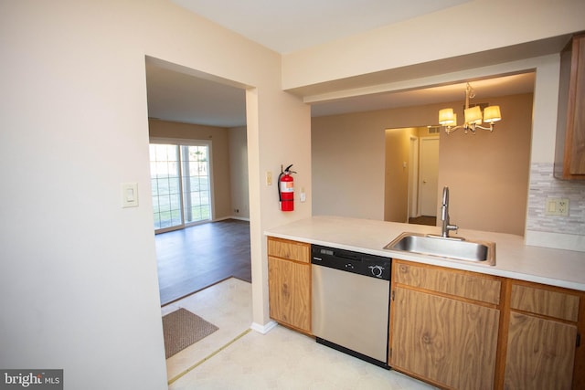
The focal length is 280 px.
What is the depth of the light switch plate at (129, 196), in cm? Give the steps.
Edges: (129, 183), (130, 207)
Physical size ≈ 13.1 cm
Apparent size = √((130 − 129)² + (207 − 183)²) = 24 px
Depth = focal length × physical size ÷ apparent size = 280 × 13.1 ÷ 24 = 152.8 cm
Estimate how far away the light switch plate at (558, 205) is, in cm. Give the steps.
Edges: (545, 206), (569, 206)
Physical size ≈ 14.6 cm
Apparent size = 569 − 545 = 24 px
Depth = focal length × physical size ÷ apparent size = 280 × 14.6 ÷ 24 = 170.3 cm
